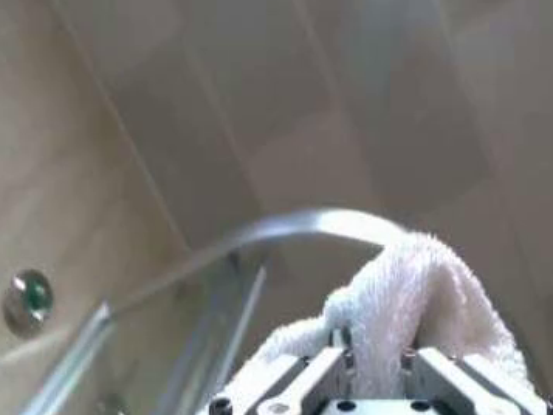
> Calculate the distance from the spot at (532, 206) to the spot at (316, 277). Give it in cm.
The spot at (532, 206) and the spot at (316, 277) sit about 55.6 cm from each other.
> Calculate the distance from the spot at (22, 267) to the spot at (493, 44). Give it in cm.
The spot at (22, 267) and the spot at (493, 44) sit about 107.4 cm from each other.
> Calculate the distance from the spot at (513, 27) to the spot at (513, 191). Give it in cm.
The spot at (513, 27) and the spot at (513, 191) sit about 30.2 cm from each other.
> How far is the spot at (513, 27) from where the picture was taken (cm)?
In camera coordinates, the spot at (513, 27) has a depth of 105.2 cm.
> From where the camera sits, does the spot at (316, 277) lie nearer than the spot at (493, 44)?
no
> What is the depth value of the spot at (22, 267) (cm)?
In camera coordinates, the spot at (22, 267) has a depth of 112.1 cm.
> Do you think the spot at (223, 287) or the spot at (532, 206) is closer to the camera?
Of the spot at (223, 287) and the spot at (532, 206), nearest the camera position is the spot at (223, 287).
